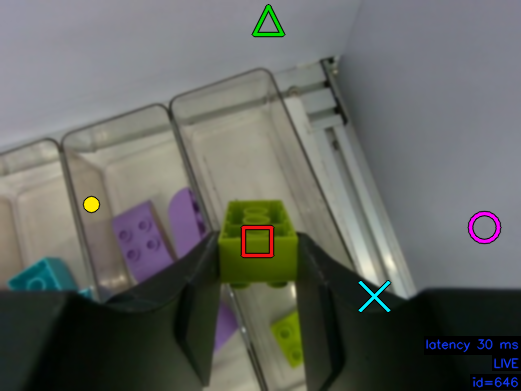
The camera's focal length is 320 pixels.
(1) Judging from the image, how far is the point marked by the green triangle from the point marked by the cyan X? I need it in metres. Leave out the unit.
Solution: 0.234
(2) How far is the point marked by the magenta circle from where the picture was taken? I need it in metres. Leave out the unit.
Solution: 0.188
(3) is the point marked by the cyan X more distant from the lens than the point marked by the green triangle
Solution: No
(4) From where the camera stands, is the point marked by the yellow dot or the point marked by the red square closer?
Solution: point marked by the red square
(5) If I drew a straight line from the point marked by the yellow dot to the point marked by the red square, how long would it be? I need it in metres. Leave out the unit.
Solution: 0.162
